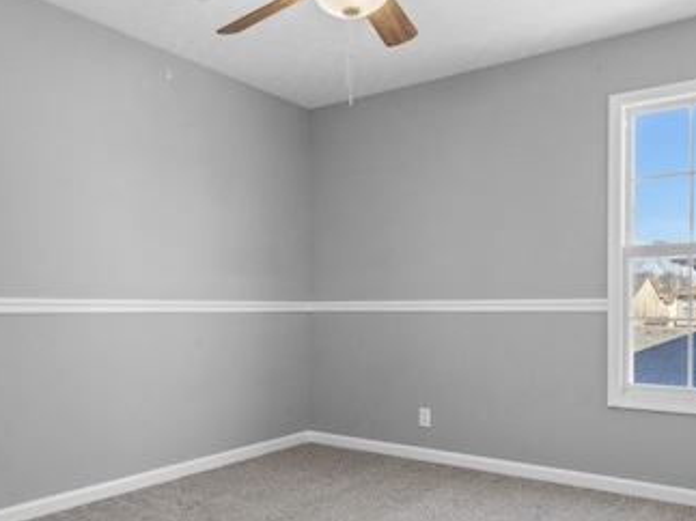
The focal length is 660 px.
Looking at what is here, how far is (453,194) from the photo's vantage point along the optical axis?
4.41 meters

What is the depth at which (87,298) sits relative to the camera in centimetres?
326

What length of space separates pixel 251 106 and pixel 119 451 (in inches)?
94.5

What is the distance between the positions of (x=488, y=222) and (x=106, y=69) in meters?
2.41

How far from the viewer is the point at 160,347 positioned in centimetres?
369

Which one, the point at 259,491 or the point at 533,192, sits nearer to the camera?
the point at 259,491

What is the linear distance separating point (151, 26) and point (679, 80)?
9.01ft

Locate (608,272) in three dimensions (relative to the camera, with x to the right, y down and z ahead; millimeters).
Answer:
(1396, 80, 3916)

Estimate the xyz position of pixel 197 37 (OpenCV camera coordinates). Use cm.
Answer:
(-84, -122, 366)

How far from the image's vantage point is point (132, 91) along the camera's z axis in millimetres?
3596

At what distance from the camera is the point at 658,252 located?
3.85 metres

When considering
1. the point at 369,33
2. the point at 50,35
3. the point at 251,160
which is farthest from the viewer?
the point at 251,160

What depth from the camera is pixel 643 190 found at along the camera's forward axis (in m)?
3.95

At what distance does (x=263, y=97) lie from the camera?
181 inches

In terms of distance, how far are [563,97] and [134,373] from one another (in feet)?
9.46

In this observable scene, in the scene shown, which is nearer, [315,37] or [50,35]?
[50,35]

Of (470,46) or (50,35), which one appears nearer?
(50,35)

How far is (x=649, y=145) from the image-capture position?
396cm

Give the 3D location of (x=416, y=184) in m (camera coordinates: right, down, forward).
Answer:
(0.43, -0.49, 4.54)

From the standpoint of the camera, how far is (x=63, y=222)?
10.4 ft

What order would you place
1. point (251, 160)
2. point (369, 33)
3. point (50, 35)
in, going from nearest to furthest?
point (50, 35) < point (369, 33) < point (251, 160)

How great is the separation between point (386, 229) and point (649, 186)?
154 cm

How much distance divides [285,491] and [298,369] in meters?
1.35
